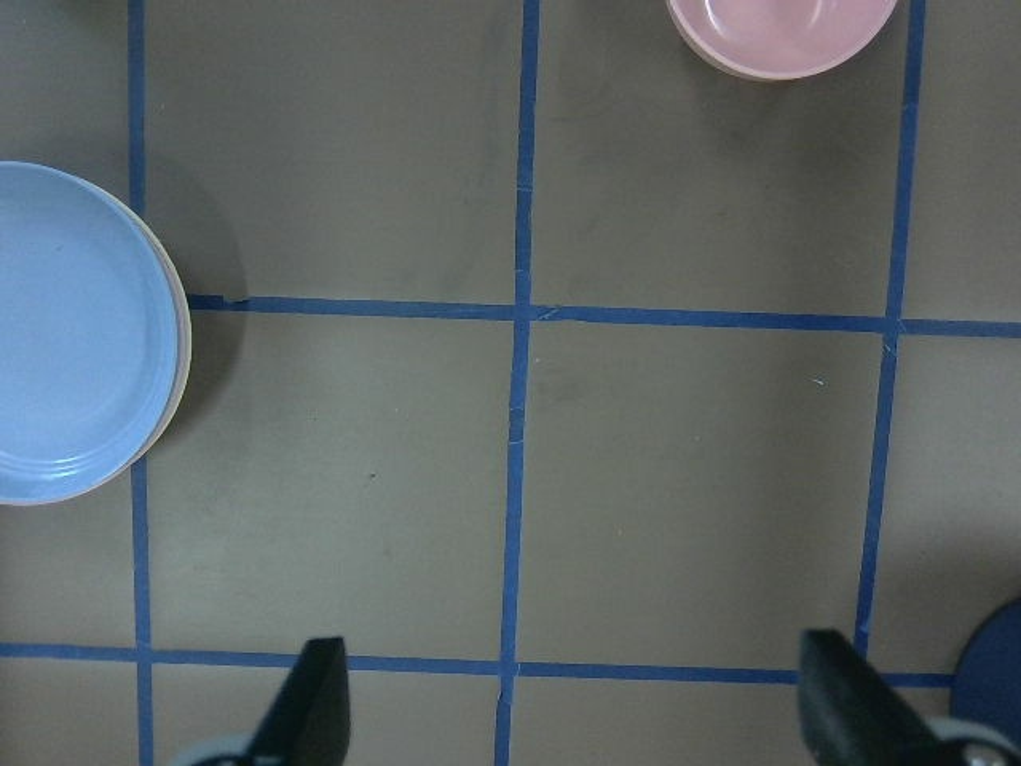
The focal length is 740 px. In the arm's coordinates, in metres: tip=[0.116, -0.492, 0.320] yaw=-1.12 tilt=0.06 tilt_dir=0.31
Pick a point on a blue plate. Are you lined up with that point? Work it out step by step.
Blue plate: pixel (90, 331)
Going straight down, the gripper lands at: (532, 451)
Gap right in the picture: about -0.285 m
Gap up in the picture: about 0.084 m
Picture right, in the arm's axes = (cos(yaw), sin(yaw)) = (cos(-1.12), sin(-1.12)) = (0.436, -0.900)
Picture up, in the arm's axes = (-sin(yaw), cos(yaw)) = (0.900, 0.436)
Move = gap right * picture right + gap up * picture up = -0.285 * (0.436, -0.900) + 0.084 * (0.900, 0.436) = (-0.049, 0.293) m
New position = tip + move = (0.116, -0.492) + (-0.049, 0.293) = (0.067, -0.199) m
Length of the move = sqrt((-0.049)^2 + 0.293^2) = 0.297 m
Lined up (within 0.02 m)? 0.297 >= 0.02, so no
